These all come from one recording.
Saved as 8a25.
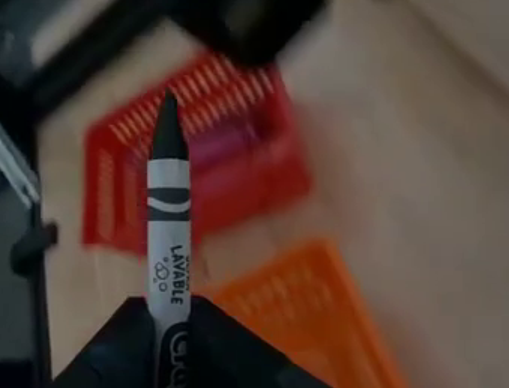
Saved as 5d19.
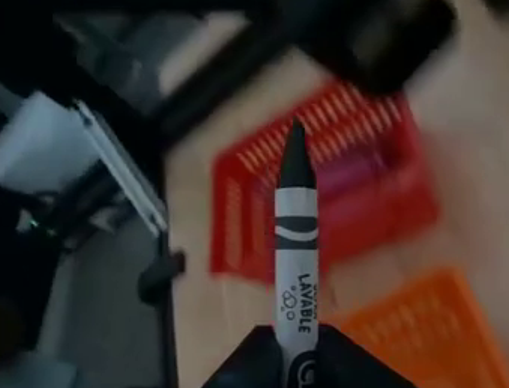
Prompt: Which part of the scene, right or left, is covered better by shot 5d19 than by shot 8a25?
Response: left

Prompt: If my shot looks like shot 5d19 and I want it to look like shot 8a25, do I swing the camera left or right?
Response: right

